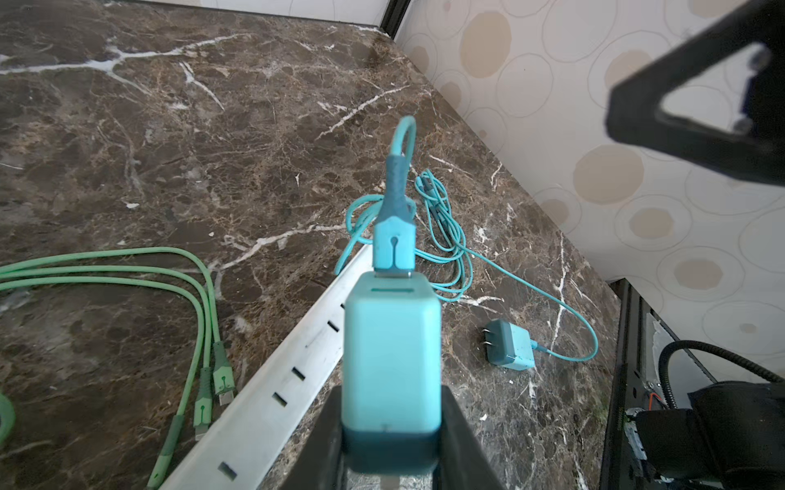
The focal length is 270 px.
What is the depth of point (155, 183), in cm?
22.6
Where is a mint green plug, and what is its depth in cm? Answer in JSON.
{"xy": [222, 371], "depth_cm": 18.2}
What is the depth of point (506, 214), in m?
0.461
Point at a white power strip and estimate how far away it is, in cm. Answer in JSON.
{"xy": [230, 460], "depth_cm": 11.2}
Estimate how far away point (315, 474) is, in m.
0.060
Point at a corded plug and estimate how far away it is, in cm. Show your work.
Position in the image: (511, 348)
Edges: (485, 338), (533, 351)
Size in the image = √((533 − 485)² + (351 − 338)²) = 50 px
Actual size ≈ 5.2 cm
Depth = focal length × actual size / size in the image = 270 × 5.2 / 50 = 28.1 cm
